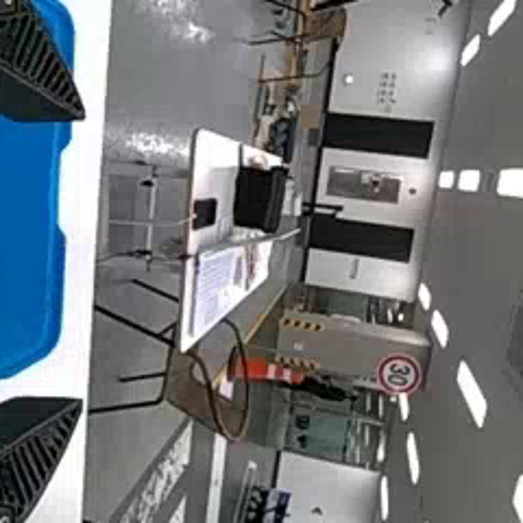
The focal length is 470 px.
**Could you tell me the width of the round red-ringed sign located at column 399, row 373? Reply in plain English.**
Roughly 0.44 m.

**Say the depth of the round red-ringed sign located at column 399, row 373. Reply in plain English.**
About 4.92 m.

